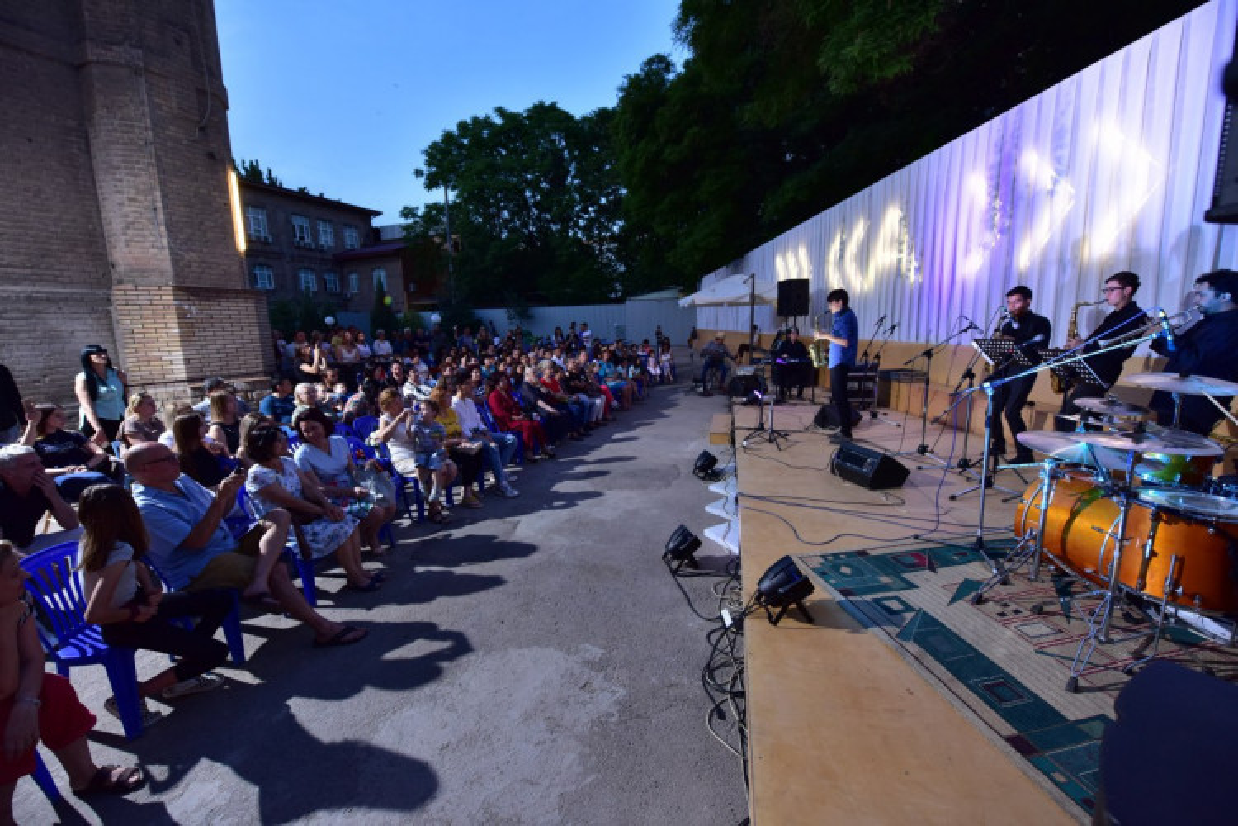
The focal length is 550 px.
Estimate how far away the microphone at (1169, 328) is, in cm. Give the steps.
Edges: (1158, 308), (1172, 348)
True size parallel to the image plane ≈ 20.1 cm
Size in the image = √((1172 - 1158)² + (348 - 308)²) = 42 px
Distance = focal length · true size / size in the image = 550 · 20.1 / 42 = 263.2 cm
